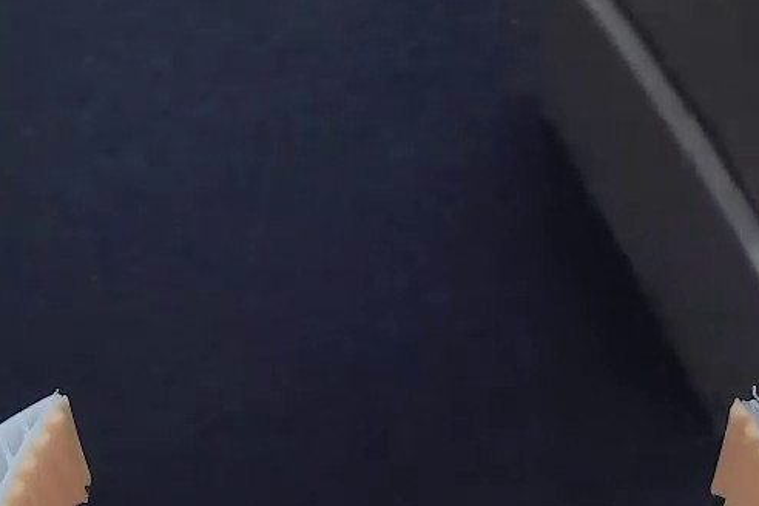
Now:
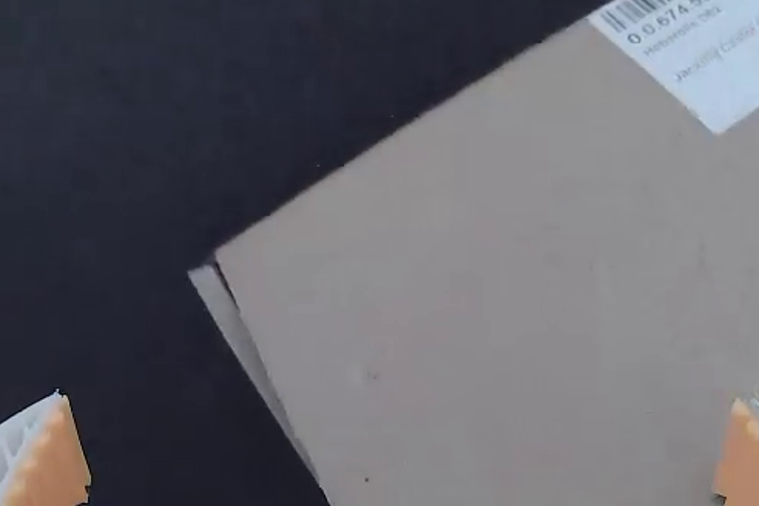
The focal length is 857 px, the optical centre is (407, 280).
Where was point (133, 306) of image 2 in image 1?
[381, 78]
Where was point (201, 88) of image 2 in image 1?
out of view
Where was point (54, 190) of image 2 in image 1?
out of view
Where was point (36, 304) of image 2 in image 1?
[270, 67]
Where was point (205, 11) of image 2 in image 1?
out of view
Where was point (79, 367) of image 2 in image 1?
[308, 127]
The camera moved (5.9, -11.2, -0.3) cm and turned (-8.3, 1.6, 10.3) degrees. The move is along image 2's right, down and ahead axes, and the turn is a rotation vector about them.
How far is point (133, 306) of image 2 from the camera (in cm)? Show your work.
In image 1: (381, 78)
Lens distortion: too large to triangulate
Estimated depth ≈ 27.0 cm
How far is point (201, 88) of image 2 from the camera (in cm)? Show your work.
In image 1: out of view, so can't triangulate
Estimated depth ≈ 27.7 cm
